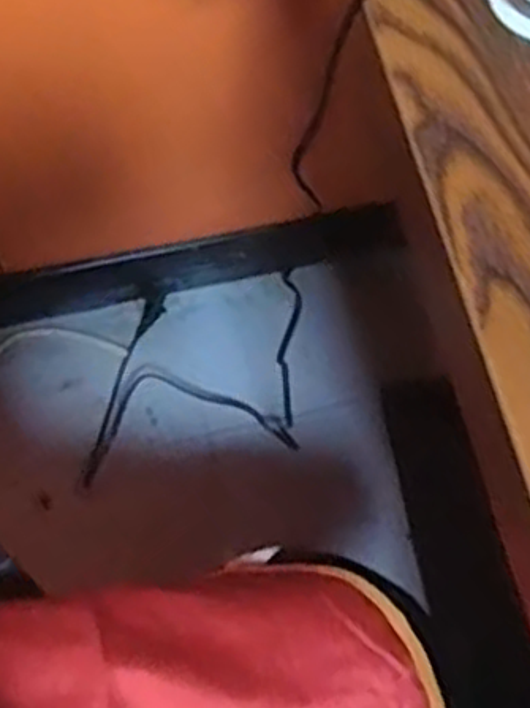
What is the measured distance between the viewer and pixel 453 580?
1.000 metres

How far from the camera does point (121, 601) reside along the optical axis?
536mm

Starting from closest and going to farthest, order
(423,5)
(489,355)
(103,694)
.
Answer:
(489,355) < (423,5) < (103,694)

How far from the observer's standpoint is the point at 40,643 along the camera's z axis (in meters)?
0.500

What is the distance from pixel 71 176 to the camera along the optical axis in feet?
2.892

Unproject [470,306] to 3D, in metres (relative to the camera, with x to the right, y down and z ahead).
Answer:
(0.067, -0.016, 0.325)

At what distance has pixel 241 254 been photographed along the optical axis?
105.9cm

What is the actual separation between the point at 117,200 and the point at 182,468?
29.4 centimetres

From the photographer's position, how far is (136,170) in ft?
2.906

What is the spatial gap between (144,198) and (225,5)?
0.932 feet

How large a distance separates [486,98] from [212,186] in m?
0.591

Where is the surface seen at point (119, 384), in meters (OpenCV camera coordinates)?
(-0.155, 0.030, 1.060)

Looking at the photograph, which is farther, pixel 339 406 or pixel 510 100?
pixel 339 406

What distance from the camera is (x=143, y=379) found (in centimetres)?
107.0

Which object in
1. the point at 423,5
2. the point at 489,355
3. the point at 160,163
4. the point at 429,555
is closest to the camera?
the point at 489,355

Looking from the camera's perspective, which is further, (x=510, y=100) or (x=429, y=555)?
(x=429, y=555)

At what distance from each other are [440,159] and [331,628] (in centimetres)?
30.0

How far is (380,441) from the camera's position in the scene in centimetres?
106.2

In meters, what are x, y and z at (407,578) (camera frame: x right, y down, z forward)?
(0.139, 0.215, 1.014)

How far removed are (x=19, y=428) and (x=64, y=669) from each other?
574 millimetres

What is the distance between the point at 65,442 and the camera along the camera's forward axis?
1.040 meters

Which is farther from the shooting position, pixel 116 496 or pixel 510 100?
pixel 116 496

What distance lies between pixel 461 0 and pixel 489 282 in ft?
0.381
